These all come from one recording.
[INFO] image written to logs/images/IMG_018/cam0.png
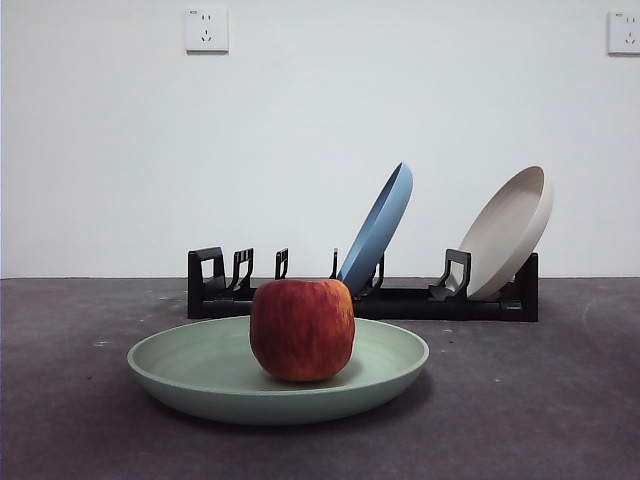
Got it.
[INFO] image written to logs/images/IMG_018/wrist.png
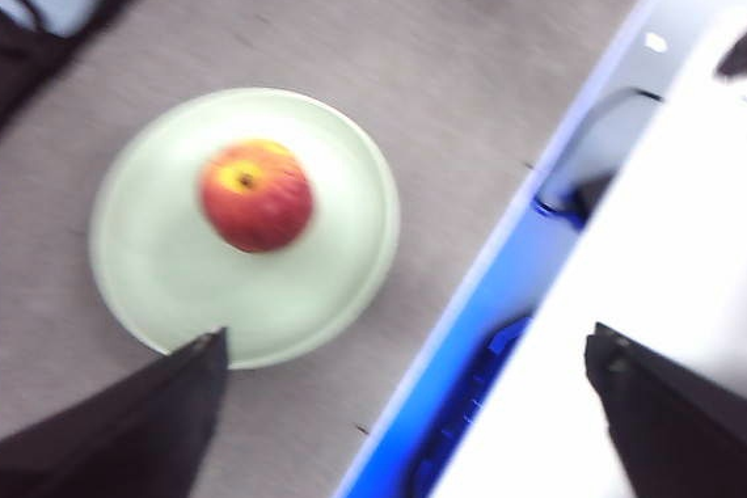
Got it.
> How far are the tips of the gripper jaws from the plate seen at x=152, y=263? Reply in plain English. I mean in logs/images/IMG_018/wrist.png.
About 33.5 cm straight-line.
